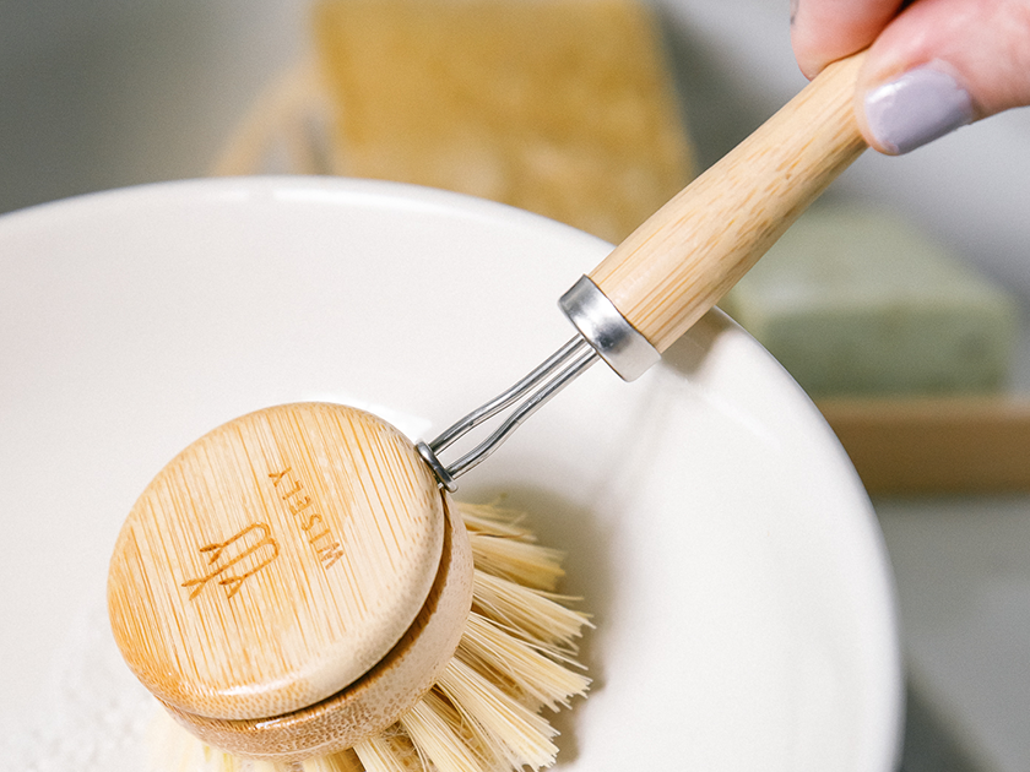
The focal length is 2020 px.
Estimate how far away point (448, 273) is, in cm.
32.1
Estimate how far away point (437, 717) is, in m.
0.309
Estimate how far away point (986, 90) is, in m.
0.263
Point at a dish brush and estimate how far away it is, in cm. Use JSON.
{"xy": [399, 579], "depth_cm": 28.4}
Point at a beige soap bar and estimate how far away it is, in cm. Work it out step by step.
Location: (508, 97)
Opposite edges: (316, 50), (688, 142)
Size in the image = sqrt((688 - 316)**2 + (142 - 50)**2) = 383 px
Real size ~ 8.9 cm
Depth = focal length * real size / size in the image = 2020 * 8.9 / 383 = 46.9 cm
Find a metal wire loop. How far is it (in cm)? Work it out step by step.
Location: (504, 402)
Opposite edges: (432, 471), (591, 346)
Size in the image = sqrt((591 - 432)**2 + (471 - 346)**2) = 202 px
Real size ~ 3.0 cm
Depth = focal length * real size / size in the image = 2020 * 3.0 / 202 = 30.0 cm
